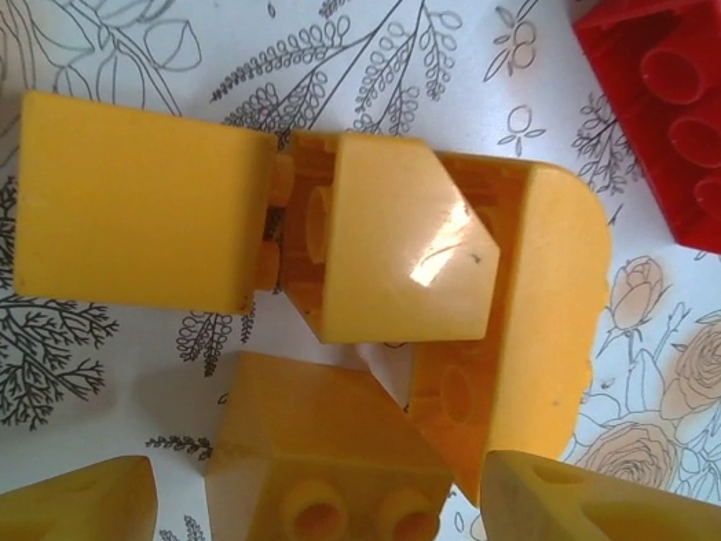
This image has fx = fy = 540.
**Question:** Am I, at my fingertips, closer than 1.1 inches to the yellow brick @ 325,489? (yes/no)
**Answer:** Yes

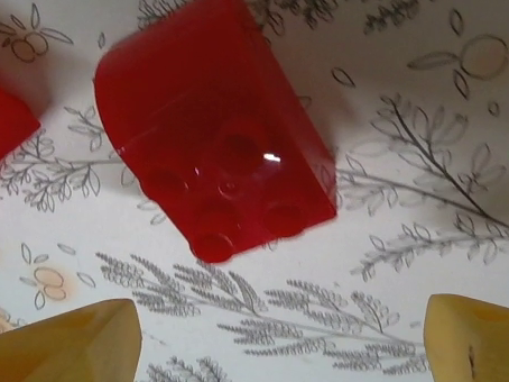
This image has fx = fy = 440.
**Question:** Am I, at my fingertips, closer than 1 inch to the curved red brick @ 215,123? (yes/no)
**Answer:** No

